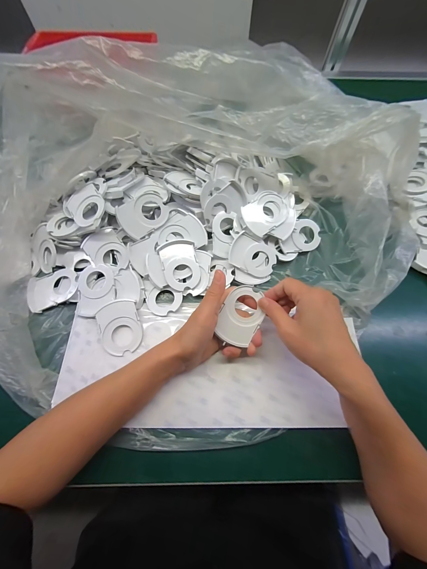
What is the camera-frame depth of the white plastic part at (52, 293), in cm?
34.5
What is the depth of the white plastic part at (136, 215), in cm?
34.6
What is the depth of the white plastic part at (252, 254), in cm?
35.5
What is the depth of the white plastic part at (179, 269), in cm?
34.6
